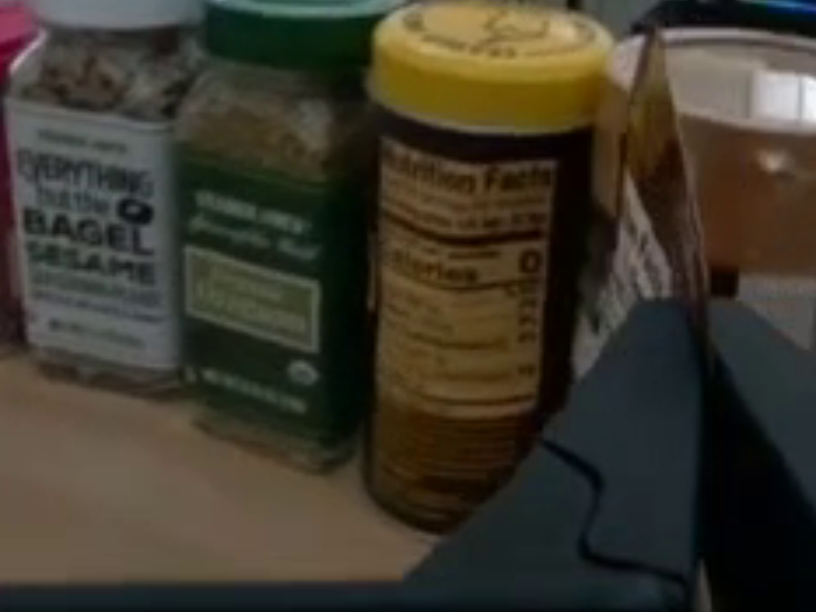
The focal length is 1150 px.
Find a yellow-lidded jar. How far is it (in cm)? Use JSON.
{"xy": [488, 71], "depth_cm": 20.3}
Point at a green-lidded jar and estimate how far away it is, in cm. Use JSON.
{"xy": [271, 127], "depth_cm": 23.2}
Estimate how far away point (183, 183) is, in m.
0.243
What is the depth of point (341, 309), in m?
0.241
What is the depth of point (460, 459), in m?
0.231
